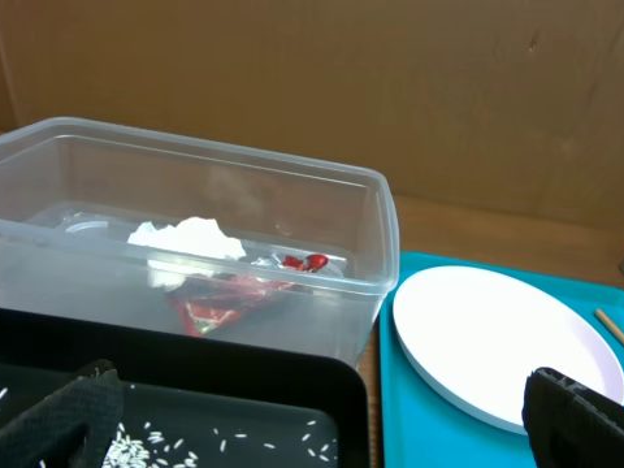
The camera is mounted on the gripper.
State the distance between the gripper fingertips and the teal tray at (434, 436). [cm] Answer: 22.2 cm.
State the distance between the gripper fingertips and the small plate at (486, 329). [cm] Answer: 31.9 cm.
State the distance between the gripper fingertips and the black tray at (215, 390). [cm] Answer: 20.7 cm.
